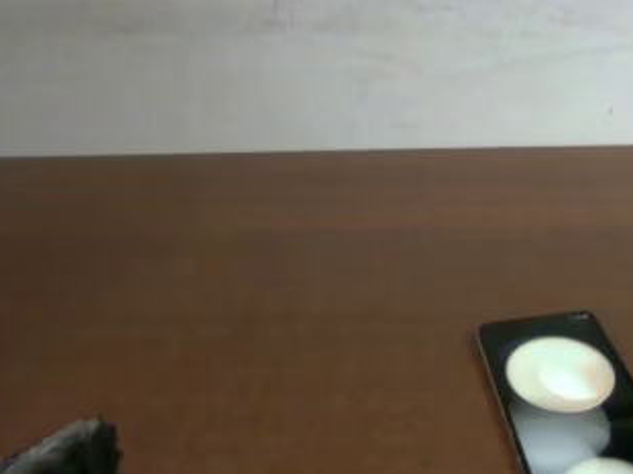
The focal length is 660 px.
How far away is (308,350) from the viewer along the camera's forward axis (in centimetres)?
38.6

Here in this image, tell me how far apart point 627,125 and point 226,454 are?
0.450 m

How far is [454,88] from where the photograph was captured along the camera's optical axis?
1.896 ft

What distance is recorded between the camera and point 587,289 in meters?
0.396

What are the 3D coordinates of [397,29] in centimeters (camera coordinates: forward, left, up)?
(56.2, -7.1, 17.8)

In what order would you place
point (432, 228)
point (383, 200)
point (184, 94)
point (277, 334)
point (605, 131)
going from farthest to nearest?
point (184, 94), point (605, 131), point (383, 200), point (432, 228), point (277, 334)

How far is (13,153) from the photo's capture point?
27.38 inches

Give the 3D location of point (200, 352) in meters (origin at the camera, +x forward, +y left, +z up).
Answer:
(0.399, 0.064, -0.067)

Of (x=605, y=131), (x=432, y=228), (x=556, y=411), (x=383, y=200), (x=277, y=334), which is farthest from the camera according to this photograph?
(x=605, y=131)

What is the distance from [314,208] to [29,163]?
1.019 feet

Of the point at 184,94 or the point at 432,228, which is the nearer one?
the point at 432,228

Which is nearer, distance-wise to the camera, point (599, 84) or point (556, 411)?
point (556, 411)

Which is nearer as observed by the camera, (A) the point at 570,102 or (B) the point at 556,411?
(B) the point at 556,411

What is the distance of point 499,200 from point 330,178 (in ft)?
0.499

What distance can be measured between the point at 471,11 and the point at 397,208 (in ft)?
0.594

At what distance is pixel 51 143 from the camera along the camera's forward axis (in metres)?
0.681

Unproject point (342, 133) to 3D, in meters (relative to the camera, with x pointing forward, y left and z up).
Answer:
(0.620, -0.027, 0.096)

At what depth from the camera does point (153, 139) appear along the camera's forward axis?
25.96 inches

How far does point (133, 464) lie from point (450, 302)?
0.196 meters

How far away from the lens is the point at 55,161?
26.94 inches

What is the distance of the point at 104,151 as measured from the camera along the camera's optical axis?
675mm

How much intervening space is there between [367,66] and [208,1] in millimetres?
143

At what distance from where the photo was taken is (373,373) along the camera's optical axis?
361 millimetres
